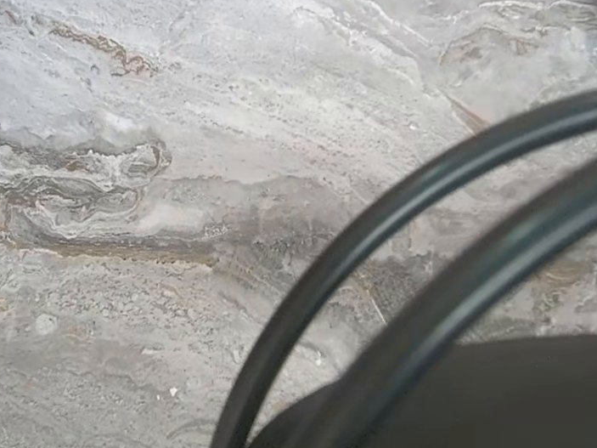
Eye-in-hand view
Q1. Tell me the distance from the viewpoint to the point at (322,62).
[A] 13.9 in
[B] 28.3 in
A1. [A] 13.9 in

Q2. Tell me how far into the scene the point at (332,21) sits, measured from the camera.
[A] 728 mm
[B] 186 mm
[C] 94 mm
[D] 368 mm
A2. [D] 368 mm

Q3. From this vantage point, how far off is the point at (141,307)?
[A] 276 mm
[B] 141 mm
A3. [A] 276 mm

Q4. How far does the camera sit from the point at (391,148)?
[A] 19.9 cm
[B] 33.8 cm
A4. [B] 33.8 cm

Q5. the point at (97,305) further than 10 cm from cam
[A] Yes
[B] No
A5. [A] Yes

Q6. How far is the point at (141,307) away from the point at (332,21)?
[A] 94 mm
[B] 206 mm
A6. [B] 206 mm

